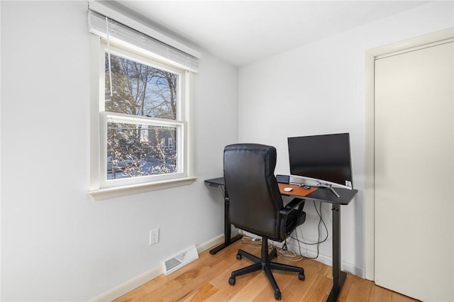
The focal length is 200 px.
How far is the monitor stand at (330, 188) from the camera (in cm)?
196.9
